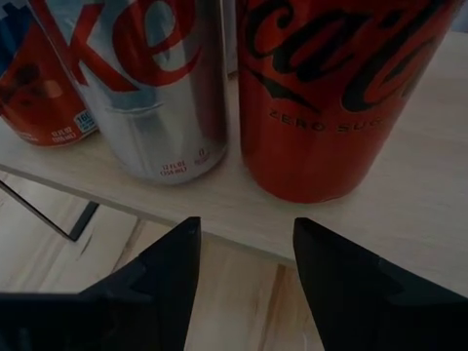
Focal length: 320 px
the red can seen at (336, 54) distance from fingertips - 0.062 m
